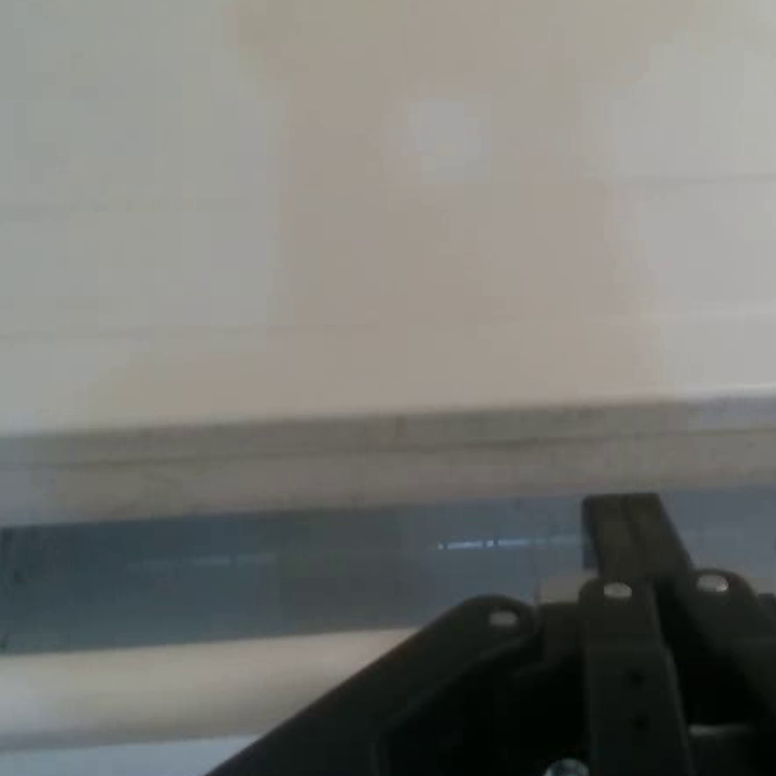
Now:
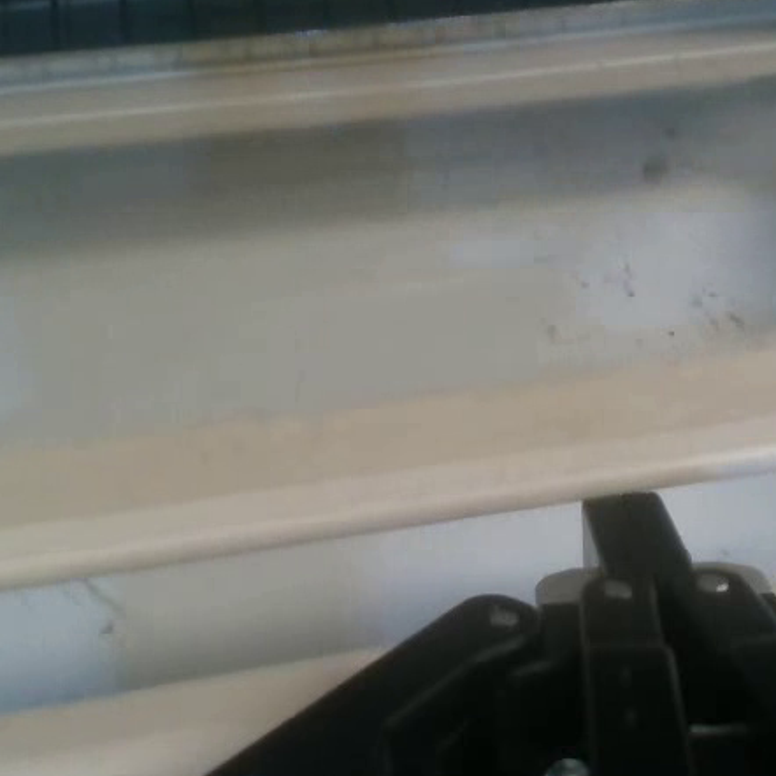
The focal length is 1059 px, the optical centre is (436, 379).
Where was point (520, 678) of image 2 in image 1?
moved
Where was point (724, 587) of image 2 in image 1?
on the gripper
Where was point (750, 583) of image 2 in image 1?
on the gripper
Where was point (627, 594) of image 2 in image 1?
on the gripper
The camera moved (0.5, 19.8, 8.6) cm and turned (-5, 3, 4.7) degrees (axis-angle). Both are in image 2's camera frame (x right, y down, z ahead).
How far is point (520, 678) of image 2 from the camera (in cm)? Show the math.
In image 1: it moved, so can't triangulate
Depth by eye ≈ 12.5 cm
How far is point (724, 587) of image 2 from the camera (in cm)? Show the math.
In image 1: it moves with the camera, so can't triangulate
Depth by eye ≈ 13.8 cm
